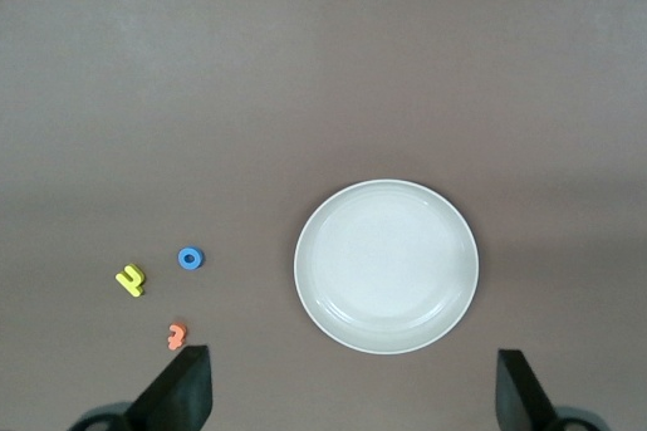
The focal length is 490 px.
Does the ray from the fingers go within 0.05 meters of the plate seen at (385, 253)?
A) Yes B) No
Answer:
B)
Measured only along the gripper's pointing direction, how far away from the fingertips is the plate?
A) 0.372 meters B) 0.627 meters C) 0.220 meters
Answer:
A)
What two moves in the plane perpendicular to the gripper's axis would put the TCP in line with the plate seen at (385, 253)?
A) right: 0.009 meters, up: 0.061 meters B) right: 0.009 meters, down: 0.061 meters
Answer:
B)
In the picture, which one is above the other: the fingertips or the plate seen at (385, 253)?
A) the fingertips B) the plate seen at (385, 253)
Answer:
B)
